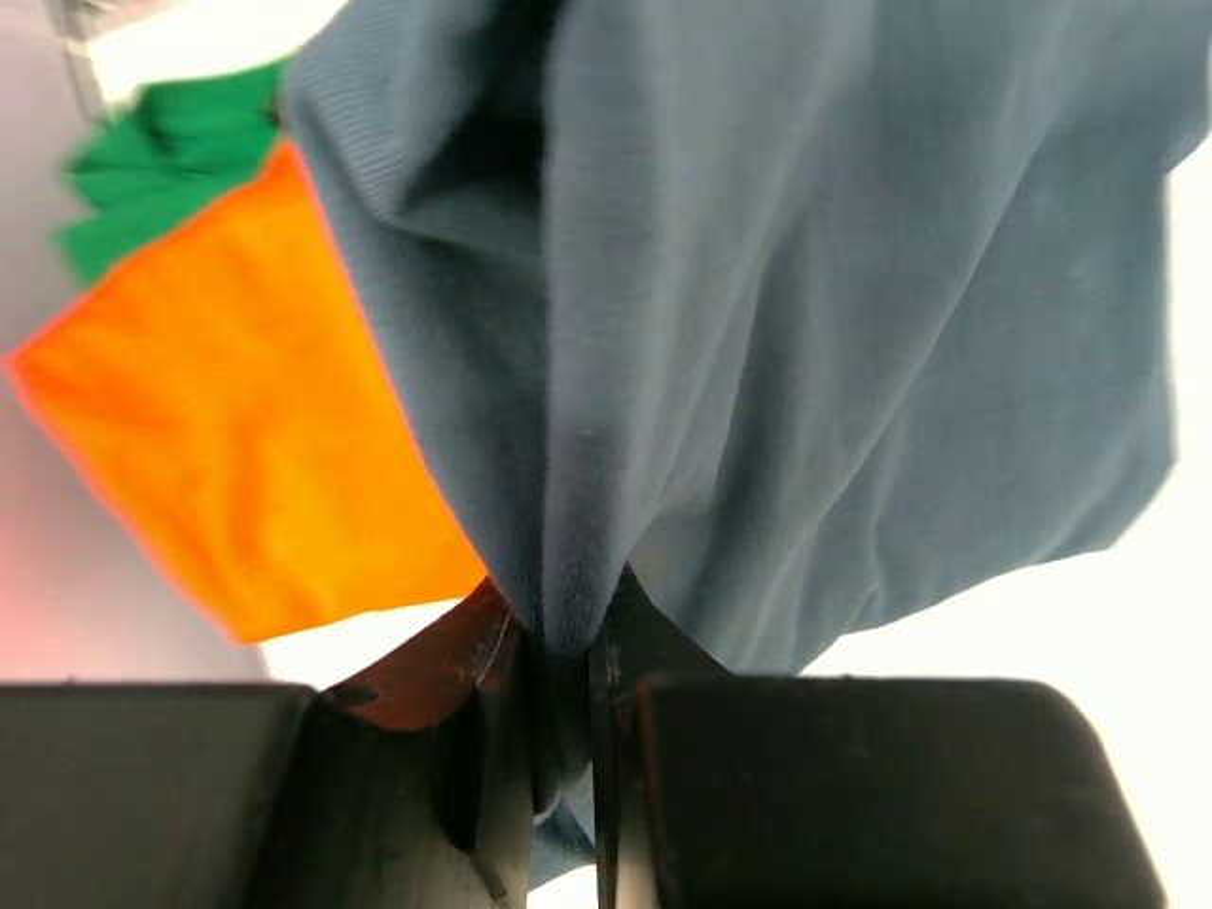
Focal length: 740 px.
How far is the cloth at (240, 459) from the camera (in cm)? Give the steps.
Physical size: about 17.2 cm
Endpoints: (146, 248), (315, 624)
Apparent size = sqrt((315 - 146)^2 + (624 - 248)^2) = 412 px
Depth = focal length * physical size / apparent size = 740 * 17.2 / 412 = 30.9 cm
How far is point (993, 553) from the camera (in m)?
0.24
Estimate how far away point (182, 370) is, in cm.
29.2
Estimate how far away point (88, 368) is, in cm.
29.6
